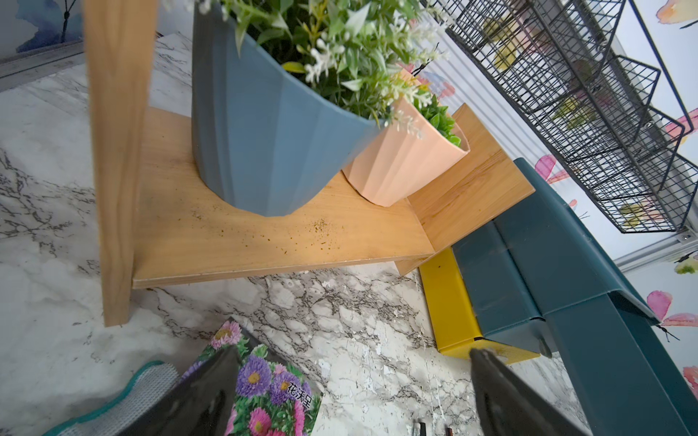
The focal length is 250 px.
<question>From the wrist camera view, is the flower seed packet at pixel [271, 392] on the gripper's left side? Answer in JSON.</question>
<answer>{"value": true}</answer>
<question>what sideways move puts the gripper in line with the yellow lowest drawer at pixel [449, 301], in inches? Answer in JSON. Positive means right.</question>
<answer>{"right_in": 5.8}</answer>
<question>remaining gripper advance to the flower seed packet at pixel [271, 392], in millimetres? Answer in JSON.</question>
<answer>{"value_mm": 58}</answer>
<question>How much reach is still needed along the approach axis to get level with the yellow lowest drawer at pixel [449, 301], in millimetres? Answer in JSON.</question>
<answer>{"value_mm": 216}</answer>
